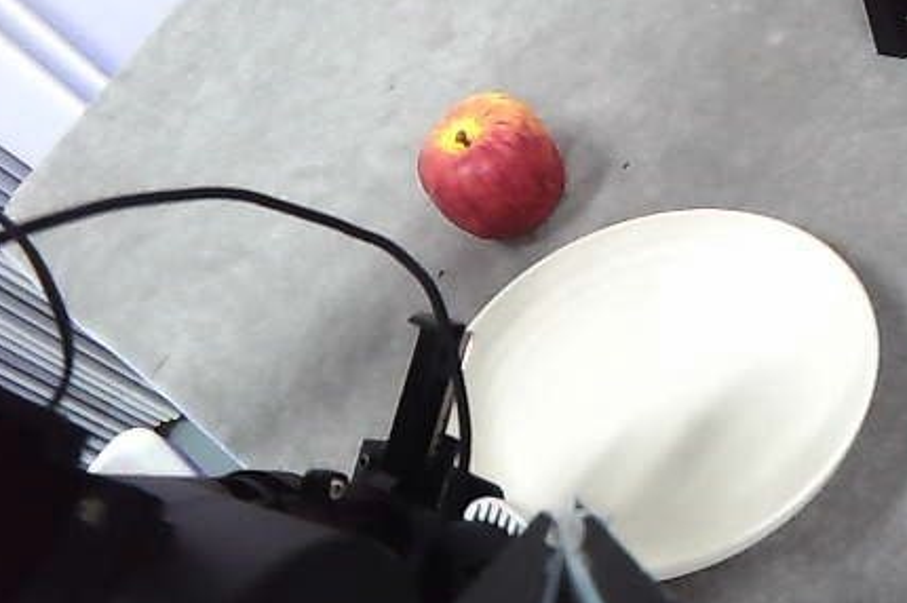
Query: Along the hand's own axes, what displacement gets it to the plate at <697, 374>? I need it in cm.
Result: 5.7 centimetres right, 9.8 centimetres down, 29.1 centimetres forward
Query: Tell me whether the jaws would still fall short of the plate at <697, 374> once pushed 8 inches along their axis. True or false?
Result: true
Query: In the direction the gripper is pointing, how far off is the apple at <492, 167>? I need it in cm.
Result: 37.0 centimetres
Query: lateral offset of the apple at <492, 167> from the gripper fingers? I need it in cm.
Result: 4.1 centimetres left
